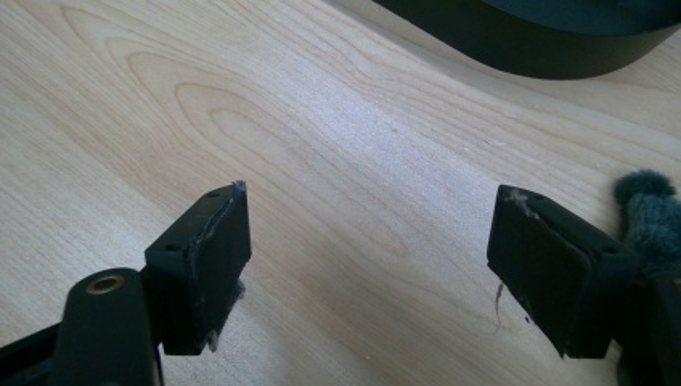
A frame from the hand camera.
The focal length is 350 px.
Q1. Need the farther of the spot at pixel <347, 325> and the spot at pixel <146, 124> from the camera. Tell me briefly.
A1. Farther: the spot at pixel <146, 124>

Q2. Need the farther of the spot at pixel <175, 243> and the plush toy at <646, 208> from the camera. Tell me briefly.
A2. Farther: the plush toy at <646, 208>

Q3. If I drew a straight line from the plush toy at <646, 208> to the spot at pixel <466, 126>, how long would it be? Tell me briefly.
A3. About 7.3 cm apart.

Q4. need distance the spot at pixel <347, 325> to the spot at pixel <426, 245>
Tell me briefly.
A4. Somewhere around 4.4 cm.

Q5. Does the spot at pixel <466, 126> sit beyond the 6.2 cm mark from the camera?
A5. Yes.

